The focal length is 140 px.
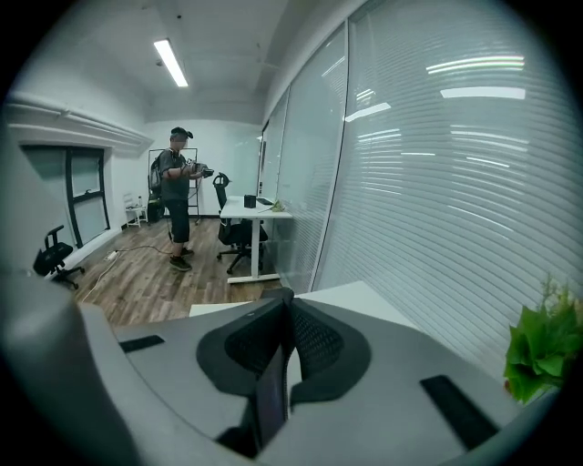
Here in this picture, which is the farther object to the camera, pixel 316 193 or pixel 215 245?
pixel 215 245

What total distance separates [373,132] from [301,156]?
72.9 cm

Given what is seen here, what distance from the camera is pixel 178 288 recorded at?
3.928ft

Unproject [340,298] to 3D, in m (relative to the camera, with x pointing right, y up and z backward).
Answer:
(0.170, -0.230, -0.434)

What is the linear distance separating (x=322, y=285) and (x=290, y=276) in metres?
0.57

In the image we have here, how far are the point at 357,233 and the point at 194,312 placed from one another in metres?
0.68

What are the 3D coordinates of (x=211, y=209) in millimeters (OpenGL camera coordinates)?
(-2137, 589, -3421)

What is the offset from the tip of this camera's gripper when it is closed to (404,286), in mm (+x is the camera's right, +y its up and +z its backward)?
(408, -141, -282)

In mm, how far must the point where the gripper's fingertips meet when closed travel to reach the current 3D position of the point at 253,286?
1567

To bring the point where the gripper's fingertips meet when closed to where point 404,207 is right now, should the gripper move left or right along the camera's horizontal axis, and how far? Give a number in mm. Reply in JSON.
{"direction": "right", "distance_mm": 405}

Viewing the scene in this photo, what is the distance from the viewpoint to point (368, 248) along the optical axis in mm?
551

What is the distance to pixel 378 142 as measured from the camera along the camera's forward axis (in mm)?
463

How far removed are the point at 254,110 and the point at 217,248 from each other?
144.38 inches

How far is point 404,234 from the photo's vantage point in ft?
1.32

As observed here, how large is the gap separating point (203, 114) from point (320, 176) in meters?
3.97

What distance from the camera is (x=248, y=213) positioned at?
116.2 centimetres

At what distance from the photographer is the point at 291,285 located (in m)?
1.36

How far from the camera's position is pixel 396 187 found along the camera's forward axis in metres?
0.42

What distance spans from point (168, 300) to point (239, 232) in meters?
1.10

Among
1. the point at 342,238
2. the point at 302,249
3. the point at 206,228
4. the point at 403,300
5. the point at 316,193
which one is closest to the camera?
the point at 403,300

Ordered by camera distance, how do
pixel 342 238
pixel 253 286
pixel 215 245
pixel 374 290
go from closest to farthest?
pixel 374 290, pixel 342 238, pixel 253 286, pixel 215 245

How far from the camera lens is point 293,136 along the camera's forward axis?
126.0 cm

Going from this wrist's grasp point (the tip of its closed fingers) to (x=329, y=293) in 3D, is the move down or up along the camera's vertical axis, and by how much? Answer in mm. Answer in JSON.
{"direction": "down", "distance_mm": 165}

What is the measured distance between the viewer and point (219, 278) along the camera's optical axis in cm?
151.9

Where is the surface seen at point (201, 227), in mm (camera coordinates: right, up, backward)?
(-2045, 80, -2856)

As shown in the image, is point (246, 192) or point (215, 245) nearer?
point (215, 245)

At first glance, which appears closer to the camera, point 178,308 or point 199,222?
point 178,308
